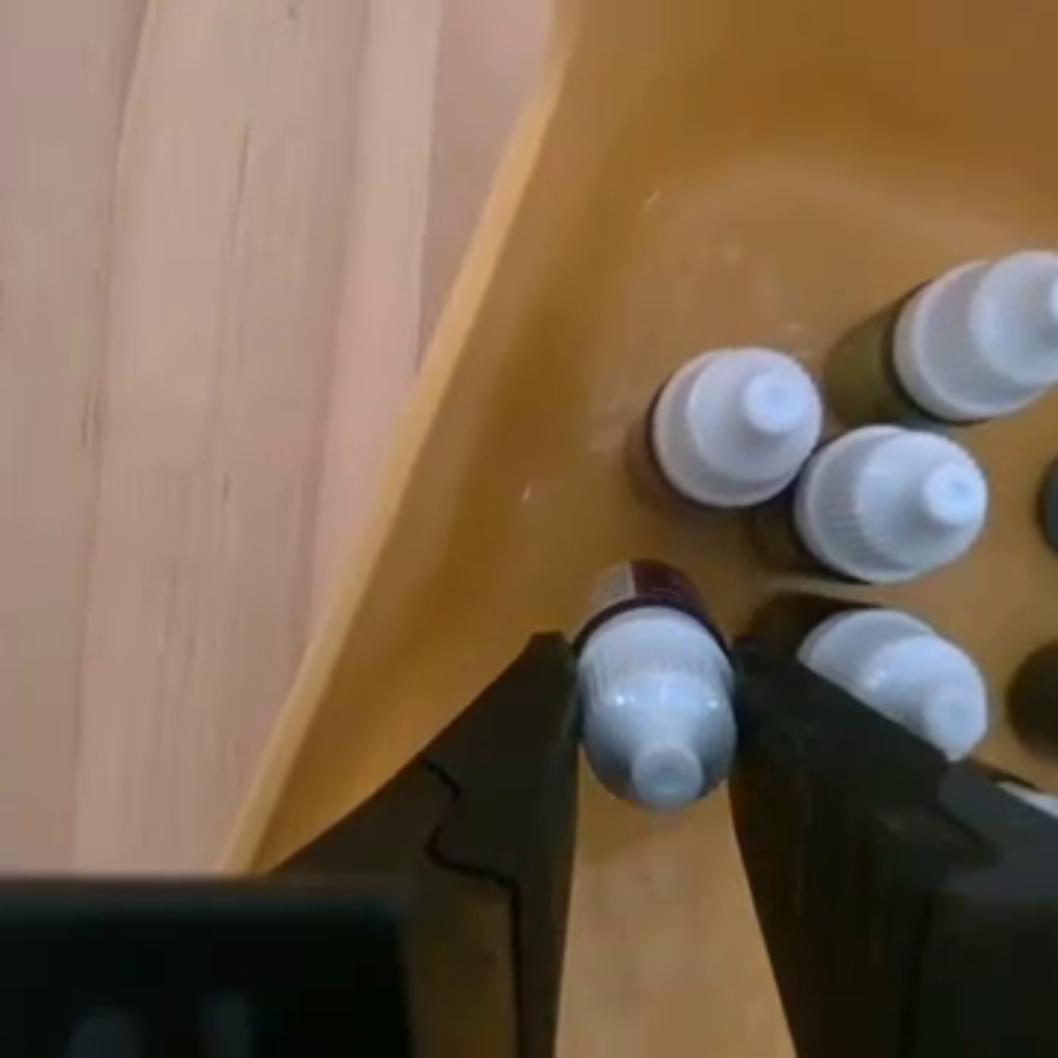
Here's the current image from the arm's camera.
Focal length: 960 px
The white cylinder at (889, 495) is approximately 2.0 centimetres in width.
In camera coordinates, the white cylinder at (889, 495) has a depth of 9.6 centimetres.
